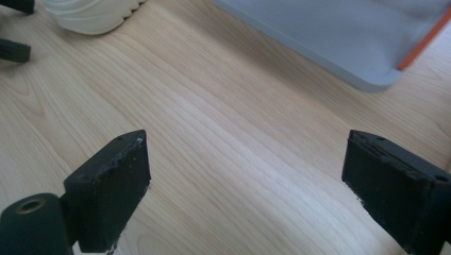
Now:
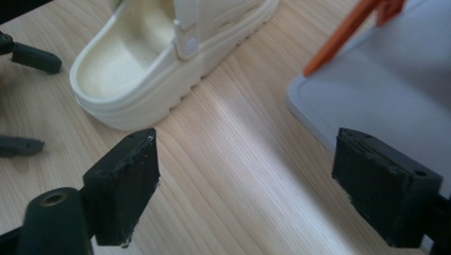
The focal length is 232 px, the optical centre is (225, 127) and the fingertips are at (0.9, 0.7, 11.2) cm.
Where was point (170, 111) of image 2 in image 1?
[124, 19]
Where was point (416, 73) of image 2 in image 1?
out of view
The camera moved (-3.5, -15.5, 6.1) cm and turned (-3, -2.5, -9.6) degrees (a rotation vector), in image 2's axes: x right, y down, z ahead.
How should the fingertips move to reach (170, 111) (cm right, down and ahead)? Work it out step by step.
In image 1: (124, 19)
Lens distortion: small
Without the rotation = (124, 19) rotated by (3, 2.5, 9.6) degrees = (154, -9)
Shift in y = -9 - 111 = -120 px
Pixels from centre = -9 - 127 = -136 px
Depth = (focal length * move down - pixels from centre * move ahead) / shift = (232 * (-15.5) - (-136) * 6.1) / (-120) = (-3596 - (-829.6)) / (-120) = -2766.4 / (-120) = 23.1 cm
Right of the camera = (x - centre x) * depth / focal length = (170 - 225) * 23.1 / 232 = -5.5 cm
Down from the camera = (y - centre y) * depth / focal length = (111 - 127) * 23.1 / 232 = -1.6 cm
From the fingertips = (right, down, depth) - fingertips = (-5.5, -1.6, 23.1) - (0.9, 0.7, 11.2) = (-6.4, -2.3, 11.9) cm
Would closing now pinch that exact spot? no
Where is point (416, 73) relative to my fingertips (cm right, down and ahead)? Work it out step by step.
In image 1: out of view, so can't triangulate
Depth: about 22.3 cm
Right of the camera: about 18.6 cm
Down from the camera: about -5.2 cm
From the fingertips = (right, down, depth) - fingertips = (18.6, -5.2, 22.3) - (0.9, 0.7, 11.2) = (17.7, -5.9, 11.1) cm
Would closing now pinch that exact spot? no
